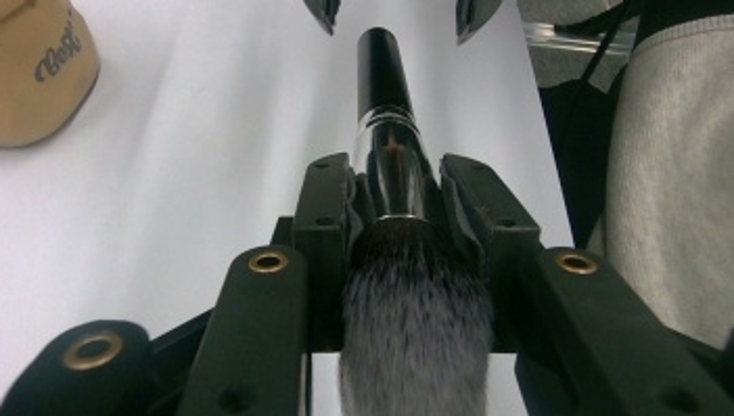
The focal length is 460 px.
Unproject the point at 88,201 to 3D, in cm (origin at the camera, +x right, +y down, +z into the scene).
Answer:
(-12.9, -0.3, 20.8)

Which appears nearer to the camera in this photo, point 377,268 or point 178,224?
point 377,268

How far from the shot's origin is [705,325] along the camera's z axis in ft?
0.701

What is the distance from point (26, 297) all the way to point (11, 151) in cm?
8.1

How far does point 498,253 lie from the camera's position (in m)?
0.078

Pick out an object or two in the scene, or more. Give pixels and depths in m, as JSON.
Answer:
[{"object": "makeup brush", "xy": [387, 86], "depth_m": 0.136}]

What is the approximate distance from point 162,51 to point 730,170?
32.3 centimetres

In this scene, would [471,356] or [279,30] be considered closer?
[471,356]

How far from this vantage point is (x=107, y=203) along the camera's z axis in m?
0.208

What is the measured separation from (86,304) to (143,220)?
0.138ft

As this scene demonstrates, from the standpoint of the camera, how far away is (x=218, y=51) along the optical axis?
26.6cm

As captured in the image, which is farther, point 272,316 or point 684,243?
point 684,243

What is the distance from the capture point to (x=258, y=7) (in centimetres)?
29.0

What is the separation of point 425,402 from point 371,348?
0.011 metres

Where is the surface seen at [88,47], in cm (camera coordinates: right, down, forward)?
(-14.3, -8.3, 23.1)

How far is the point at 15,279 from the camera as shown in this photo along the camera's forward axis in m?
0.187

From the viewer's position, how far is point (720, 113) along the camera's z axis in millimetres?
256

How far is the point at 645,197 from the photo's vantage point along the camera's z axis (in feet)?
0.794
